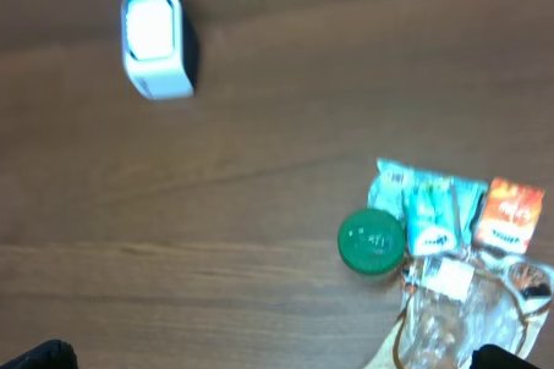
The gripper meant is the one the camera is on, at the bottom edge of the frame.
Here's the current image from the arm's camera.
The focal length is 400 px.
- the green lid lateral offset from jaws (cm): right: 8.6
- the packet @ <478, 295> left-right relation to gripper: right
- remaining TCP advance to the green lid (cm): 27.4
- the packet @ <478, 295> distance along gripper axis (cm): 26.6
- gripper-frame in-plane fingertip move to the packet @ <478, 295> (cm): right: 20.1; down: 16.9
